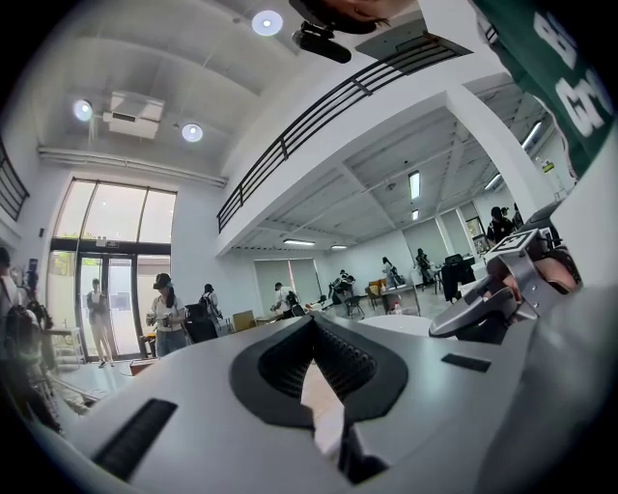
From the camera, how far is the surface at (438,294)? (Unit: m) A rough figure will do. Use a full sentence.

The distance from the camera to the surface at (438,294) is 3.3 m.

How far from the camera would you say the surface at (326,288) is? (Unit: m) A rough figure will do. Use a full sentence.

The camera sees the surface at (326,288) at a depth of 6.2 m.

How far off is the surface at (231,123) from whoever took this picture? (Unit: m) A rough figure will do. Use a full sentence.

The surface at (231,123) is at a depth of 3.1 m.

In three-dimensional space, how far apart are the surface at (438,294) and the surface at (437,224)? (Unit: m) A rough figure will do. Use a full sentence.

A straight line from the surface at (438,294) to the surface at (437,224) would be 3.0 m long.

